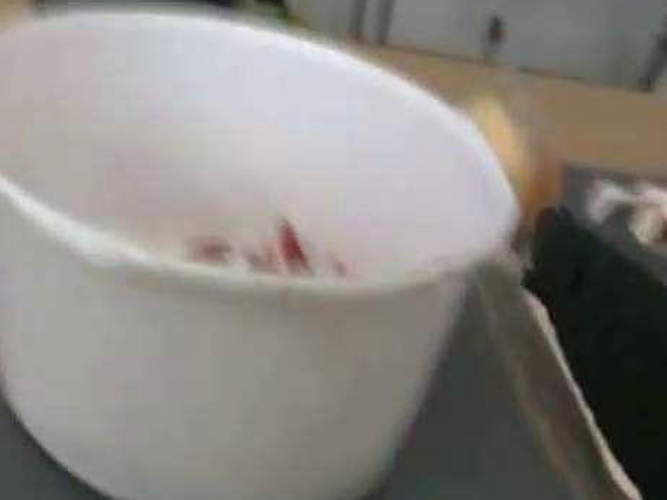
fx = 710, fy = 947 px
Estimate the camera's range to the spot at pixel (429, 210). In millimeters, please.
316 millimeters.
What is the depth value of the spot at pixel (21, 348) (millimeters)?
234 millimeters.
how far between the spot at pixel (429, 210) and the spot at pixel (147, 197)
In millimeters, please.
151 millimeters.
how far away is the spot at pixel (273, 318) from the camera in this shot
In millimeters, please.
213 millimeters.
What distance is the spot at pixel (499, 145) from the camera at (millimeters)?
496 millimeters.
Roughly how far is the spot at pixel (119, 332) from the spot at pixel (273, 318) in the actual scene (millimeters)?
48 millimeters.
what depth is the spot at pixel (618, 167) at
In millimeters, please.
678 millimeters.
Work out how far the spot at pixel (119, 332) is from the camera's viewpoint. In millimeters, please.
211 millimeters.
